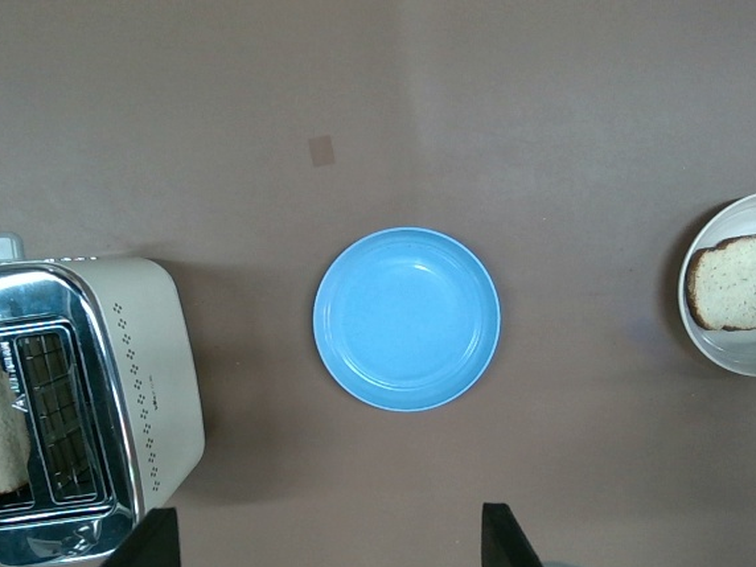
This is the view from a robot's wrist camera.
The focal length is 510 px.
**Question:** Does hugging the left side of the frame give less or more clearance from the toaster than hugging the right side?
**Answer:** Less.

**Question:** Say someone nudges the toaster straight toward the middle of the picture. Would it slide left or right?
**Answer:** Right.

